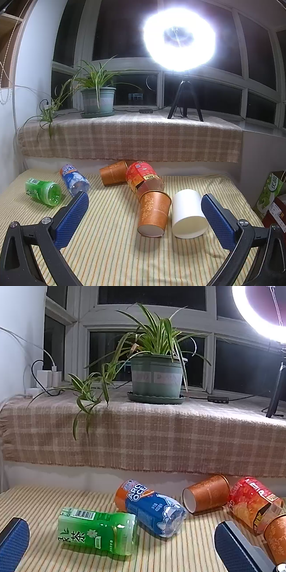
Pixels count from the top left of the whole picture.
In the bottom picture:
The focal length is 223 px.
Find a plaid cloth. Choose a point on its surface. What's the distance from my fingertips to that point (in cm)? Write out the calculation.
Where the fingertips would meet: at (119, 516), depth: about 13.1 cm
Plaid cloth: at (169, 439), depth: about 44.8 cm
Ahead = object depth - fingertip depth = 44.8 - 13.1 = 31.7 cm
Right of the fingertips: about 10.3 cm
Down from the fingertips: about -7.4 cm
Straight-line distance = sqrt(ahead^2 + right^2 + down^2) = sqrt(31.7^2 + 10.3^2 + (-7.4)^2) = 34.1 cm
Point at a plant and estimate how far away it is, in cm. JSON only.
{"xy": [155, 341], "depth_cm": 48.1}
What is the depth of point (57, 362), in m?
1.05
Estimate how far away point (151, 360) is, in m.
0.48
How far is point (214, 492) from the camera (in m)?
0.41
